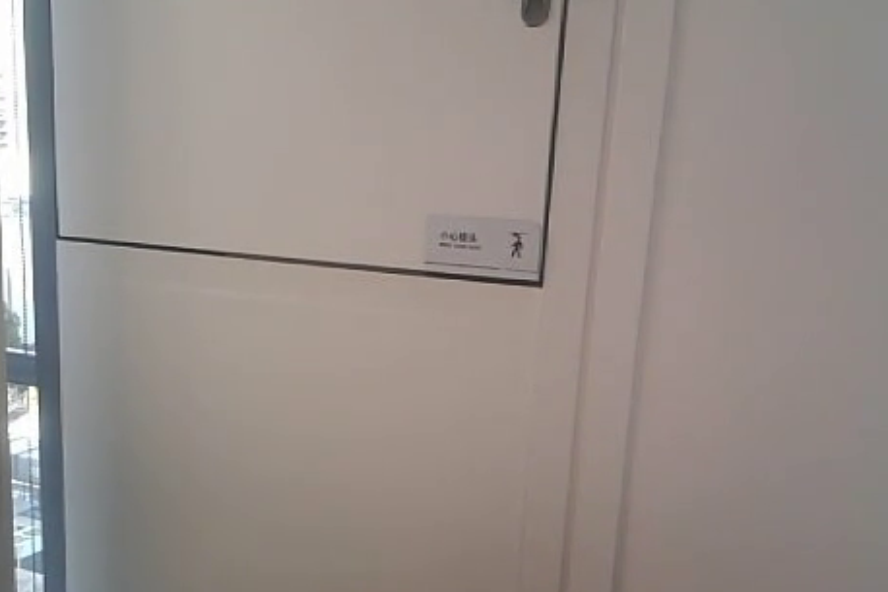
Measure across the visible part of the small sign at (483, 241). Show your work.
Real size ≈ 6.8 cm
Opposite edges: (481, 274), (486, 218)
Size in the image = √((486 - 481)² + (274 - 218)²) = 56 px
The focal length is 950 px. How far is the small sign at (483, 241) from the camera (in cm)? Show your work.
Depth = focal length · real size / size in the image = 950 · 6.8 / 56 = 115.4 cm
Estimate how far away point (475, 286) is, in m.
1.189
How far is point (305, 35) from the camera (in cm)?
123.0
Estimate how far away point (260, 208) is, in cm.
132.1
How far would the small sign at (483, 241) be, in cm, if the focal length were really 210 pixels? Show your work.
Depth = focal length · real size / size in the image = 210 · 6.8 / 56 = 25.5 cm
